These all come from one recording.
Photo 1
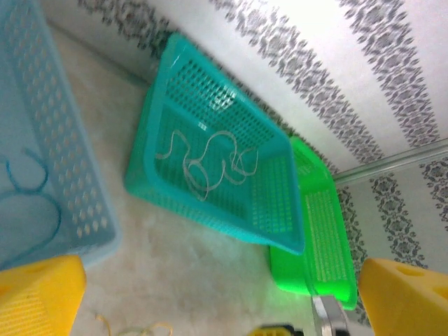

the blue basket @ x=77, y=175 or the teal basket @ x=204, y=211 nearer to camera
blue basket
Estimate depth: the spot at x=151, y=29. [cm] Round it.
41
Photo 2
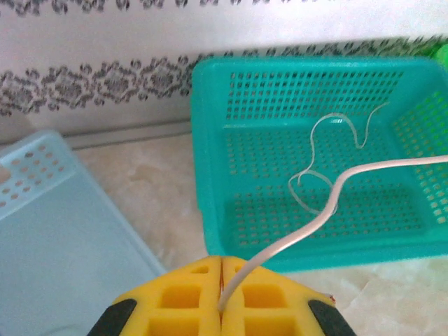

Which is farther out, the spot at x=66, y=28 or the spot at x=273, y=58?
spot at x=273, y=58
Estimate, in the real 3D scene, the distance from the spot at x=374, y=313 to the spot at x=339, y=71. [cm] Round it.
31
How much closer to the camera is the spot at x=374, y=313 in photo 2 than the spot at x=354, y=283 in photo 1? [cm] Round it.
33
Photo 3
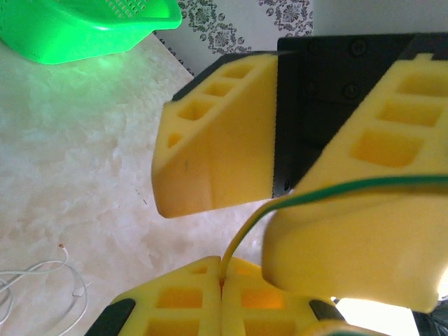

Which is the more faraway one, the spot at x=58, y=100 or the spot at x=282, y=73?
spot at x=58, y=100
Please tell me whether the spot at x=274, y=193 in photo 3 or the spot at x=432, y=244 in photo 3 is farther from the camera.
spot at x=274, y=193 in photo 3
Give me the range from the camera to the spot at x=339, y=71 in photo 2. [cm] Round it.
37
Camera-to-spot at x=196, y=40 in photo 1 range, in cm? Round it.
43
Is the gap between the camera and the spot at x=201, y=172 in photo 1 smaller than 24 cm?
no
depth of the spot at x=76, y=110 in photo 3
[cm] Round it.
31
